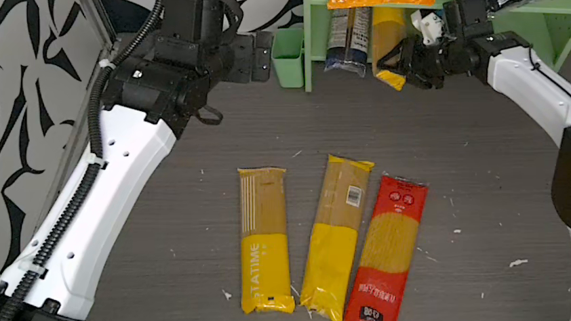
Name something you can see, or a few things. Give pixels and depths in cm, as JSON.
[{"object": "red spaghetti pack", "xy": [378, 294], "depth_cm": 82.1}]
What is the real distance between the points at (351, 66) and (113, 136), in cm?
57.4
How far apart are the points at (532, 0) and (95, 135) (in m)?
0.714
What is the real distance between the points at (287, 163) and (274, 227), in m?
0.139
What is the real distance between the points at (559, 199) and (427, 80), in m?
0.337
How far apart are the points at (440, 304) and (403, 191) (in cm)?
19.9
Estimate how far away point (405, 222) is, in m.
0.909
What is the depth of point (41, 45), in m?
1.011
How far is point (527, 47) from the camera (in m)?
0.718
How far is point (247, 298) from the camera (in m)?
0.825
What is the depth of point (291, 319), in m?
0.824
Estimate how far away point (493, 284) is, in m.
0.857
